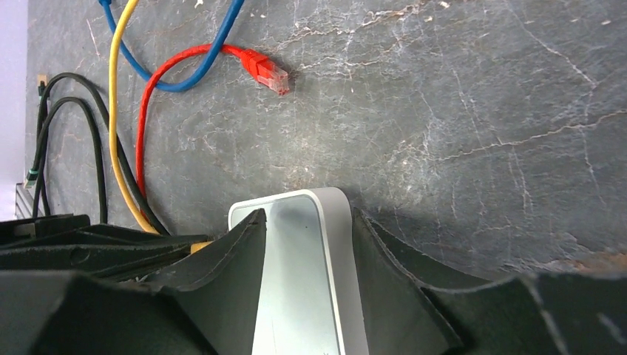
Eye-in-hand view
Q1. depth of the point at column 68, row 18
Round it.
A1. ~17 inches

Q2. What's the depth to the point at column 530, row 159? Round it.
A2. ~4 inches

Q3. camera to the point at column 197, row 263 longer than camera to the point at column 439, row 122? Answer yes or no.
A3. No

Q4. What is the distance between the camera and the point at column 600, row 75? Round it.
A4. ~4 inches

